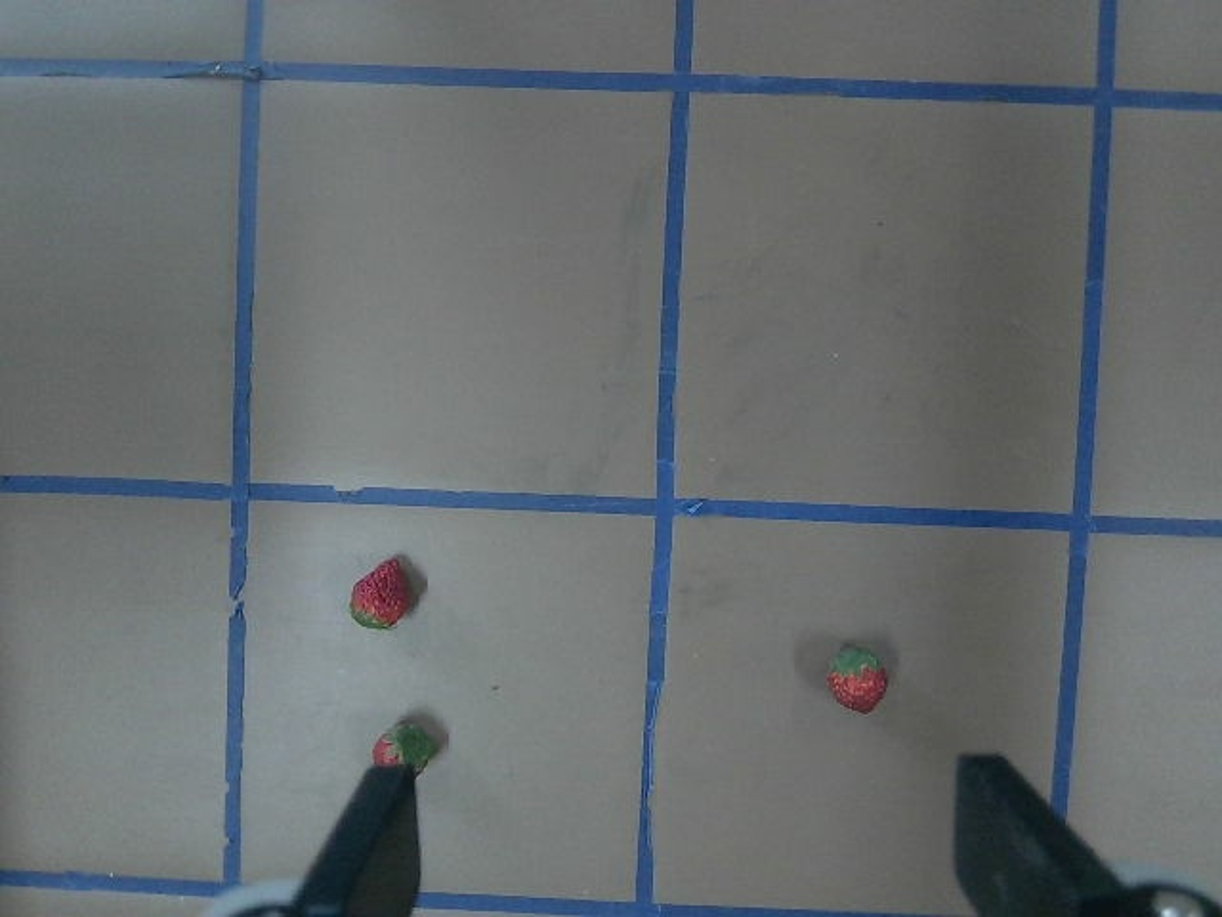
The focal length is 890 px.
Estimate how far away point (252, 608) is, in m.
0.51
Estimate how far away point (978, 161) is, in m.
0.49
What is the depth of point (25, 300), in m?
0.50
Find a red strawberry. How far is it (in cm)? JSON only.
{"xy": [860, 677], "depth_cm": 47.9}
